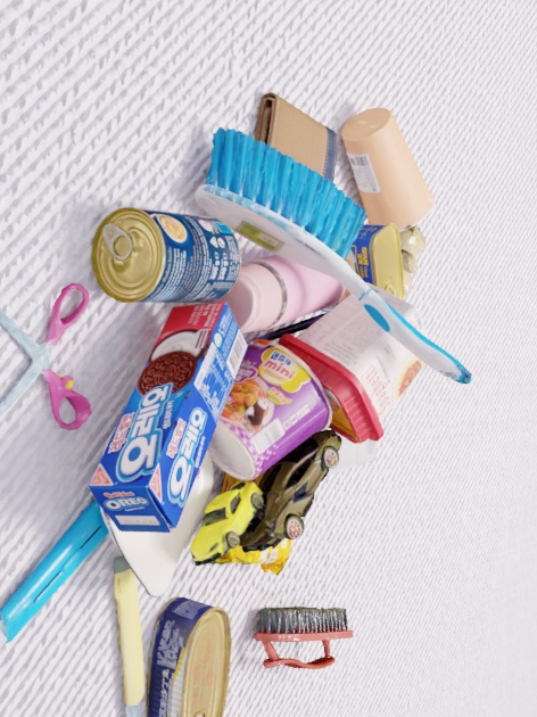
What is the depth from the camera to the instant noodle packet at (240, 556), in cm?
106.8
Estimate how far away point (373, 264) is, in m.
1.097
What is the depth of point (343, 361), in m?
0.974
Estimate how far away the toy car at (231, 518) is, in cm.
96.0
